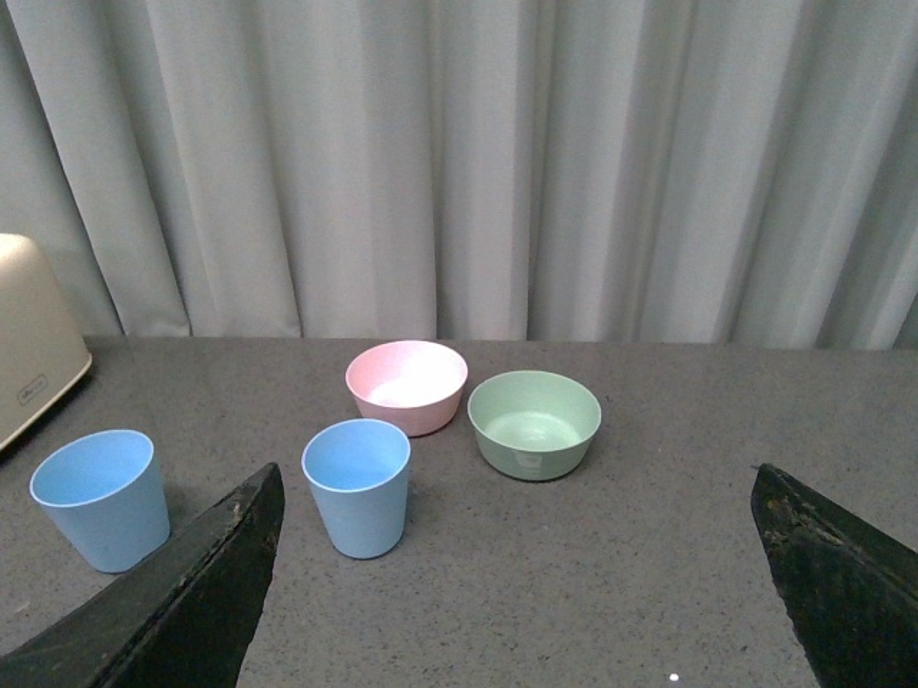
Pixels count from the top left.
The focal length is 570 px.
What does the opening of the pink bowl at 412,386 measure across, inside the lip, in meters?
~0.12 m
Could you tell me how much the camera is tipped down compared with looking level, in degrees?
~30 deg
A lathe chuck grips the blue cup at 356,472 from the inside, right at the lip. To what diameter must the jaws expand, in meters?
~0.07 m
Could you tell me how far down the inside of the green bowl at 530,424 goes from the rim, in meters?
~0.04 m
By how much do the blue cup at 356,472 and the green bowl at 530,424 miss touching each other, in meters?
~0.07 m
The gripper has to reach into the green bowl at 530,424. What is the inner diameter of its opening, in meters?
~0.12 m
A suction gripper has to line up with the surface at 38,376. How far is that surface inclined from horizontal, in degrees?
~89 deg
